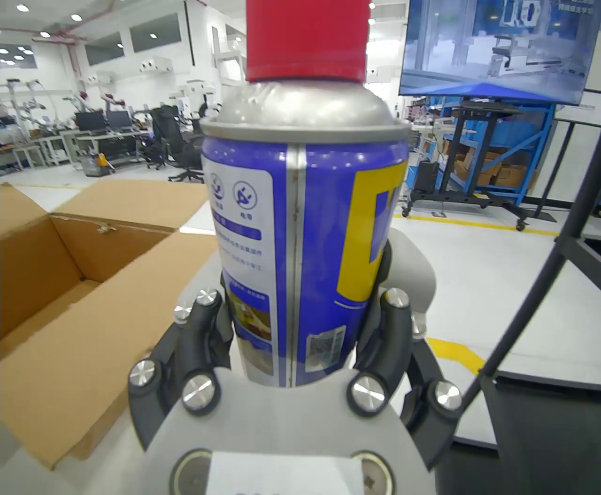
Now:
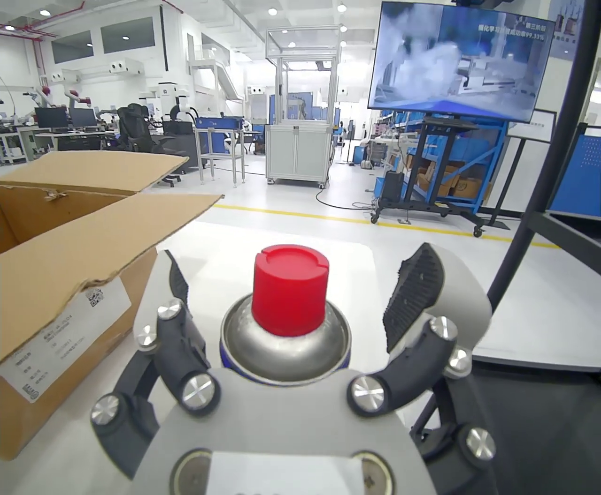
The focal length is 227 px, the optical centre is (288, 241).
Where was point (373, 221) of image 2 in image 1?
[405, 214]
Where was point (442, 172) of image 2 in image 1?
[482, 159]
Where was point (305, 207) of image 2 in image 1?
hidden
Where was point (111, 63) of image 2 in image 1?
[141, 63]
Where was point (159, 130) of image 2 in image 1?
[189, 127]
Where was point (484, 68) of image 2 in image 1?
[527, 46]
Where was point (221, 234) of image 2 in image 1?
hidden
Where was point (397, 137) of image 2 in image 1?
[431, 123]
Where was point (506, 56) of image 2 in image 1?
[551, 33]
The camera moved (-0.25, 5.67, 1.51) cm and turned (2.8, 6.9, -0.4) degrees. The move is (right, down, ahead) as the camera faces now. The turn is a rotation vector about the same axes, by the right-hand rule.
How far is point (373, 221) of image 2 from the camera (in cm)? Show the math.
In image 1: (405, 214)
Lens distortion: small
Corrected for the turn = (405, 214) rotated by (-2.8, -6.9, 0.4) degrees = (372, 227)
Disparity in y = 227 - 221 = 6 px, too small to triangulate
Depth ≈ 221.1 cm
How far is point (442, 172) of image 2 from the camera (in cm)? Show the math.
In image 1: (482, 159)
Lens distortion: too large to triangulate
Depth ≈ 226.4 cm
